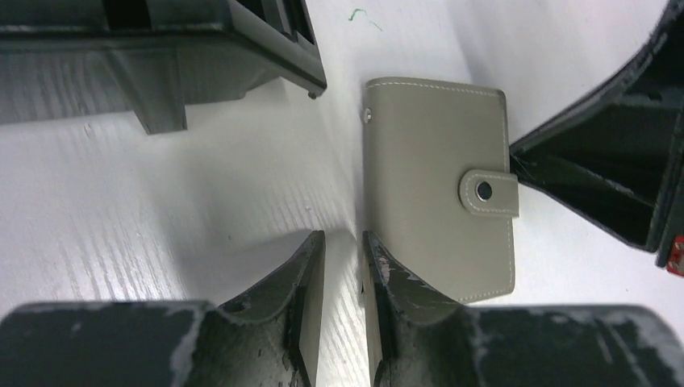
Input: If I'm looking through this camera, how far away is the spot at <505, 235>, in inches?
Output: around 7 in
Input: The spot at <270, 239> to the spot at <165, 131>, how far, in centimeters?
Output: around 6 cm
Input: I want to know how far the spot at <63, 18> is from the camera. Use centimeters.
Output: around 6 cm
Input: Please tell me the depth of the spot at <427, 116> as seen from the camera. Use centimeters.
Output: around 16 cm
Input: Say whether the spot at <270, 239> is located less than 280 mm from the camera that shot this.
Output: yes
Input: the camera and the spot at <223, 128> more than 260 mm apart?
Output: no
